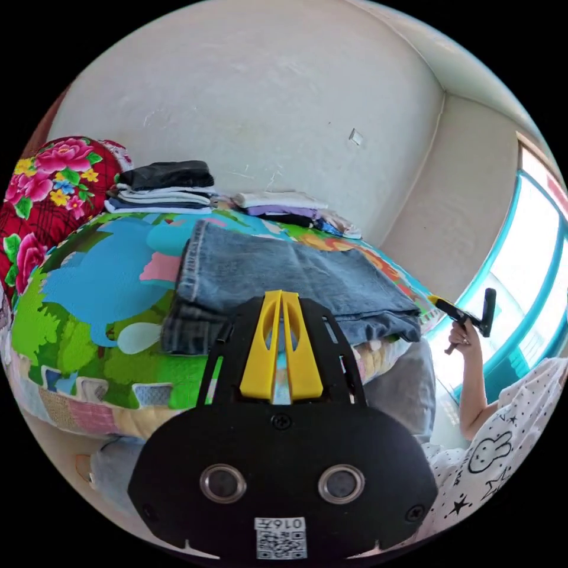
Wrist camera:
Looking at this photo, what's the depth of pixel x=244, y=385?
Looks like 62 millimeters.
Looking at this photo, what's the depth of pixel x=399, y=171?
Looks like 1237 millimeters.
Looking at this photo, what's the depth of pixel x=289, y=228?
Looks like 768 millimeters.
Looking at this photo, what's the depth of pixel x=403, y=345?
Looks like 414 millimeters.
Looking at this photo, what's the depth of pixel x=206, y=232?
Looks like 299 millimeters.
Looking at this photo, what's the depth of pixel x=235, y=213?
Looks like 713 millimeters.
